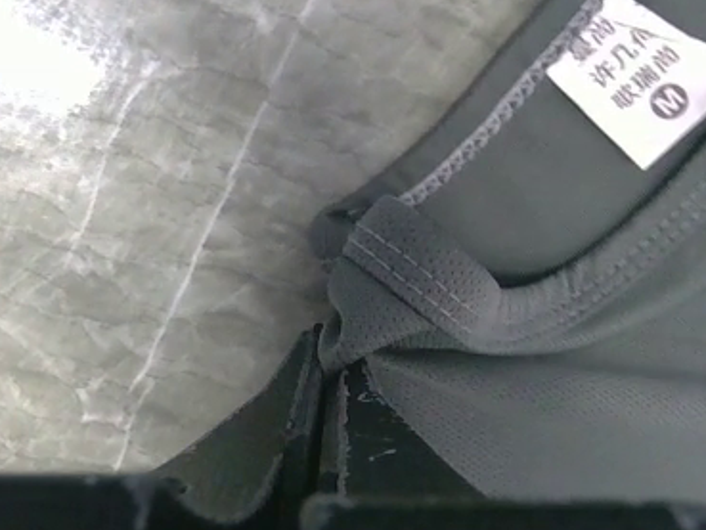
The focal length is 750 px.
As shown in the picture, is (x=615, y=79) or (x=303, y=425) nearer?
(x=303, y=425)

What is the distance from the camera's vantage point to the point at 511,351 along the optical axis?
0.538ft

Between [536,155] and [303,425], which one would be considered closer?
[303,425]

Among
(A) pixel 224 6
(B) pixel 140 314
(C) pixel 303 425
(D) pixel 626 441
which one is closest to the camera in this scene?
(C) pixel 303 425

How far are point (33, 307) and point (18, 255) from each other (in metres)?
0.012

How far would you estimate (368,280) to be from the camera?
0.154m

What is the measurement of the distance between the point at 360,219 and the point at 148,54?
0.166ft

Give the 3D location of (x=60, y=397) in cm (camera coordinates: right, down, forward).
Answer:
(-6.4, 2.9, 16.3)

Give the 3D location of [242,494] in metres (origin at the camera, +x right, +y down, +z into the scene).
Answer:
(-0.011, 0.022, 0.072)

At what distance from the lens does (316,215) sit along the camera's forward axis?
154mm

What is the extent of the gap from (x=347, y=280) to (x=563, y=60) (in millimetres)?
61

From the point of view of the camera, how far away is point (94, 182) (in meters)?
0.143

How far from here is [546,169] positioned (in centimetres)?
15.4

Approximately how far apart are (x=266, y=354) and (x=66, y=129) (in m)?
0.063

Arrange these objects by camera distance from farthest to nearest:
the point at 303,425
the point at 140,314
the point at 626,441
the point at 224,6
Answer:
the point at 626,441
the point at 140,314
the point at 224,6
the point at 303,425

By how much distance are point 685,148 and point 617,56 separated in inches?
1.04

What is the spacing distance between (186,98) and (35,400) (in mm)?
75

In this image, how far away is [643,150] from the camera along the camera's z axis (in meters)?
0.154

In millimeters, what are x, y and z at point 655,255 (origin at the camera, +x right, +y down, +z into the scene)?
(65, -2, 161)

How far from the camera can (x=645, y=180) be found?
15.7 centimetres

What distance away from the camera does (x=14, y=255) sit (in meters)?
0.147

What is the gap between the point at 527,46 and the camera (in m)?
0.143
